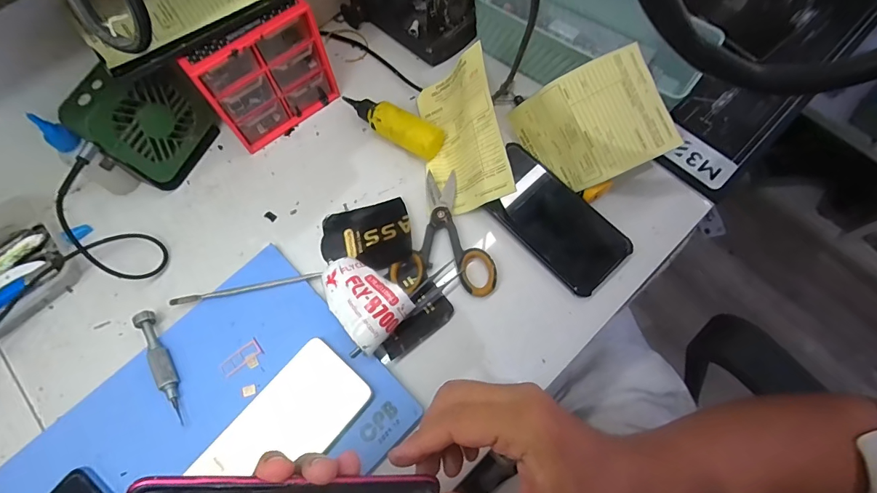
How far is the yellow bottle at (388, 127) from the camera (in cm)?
45.5
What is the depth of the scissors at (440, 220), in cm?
41.6
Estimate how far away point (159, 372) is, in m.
0.364
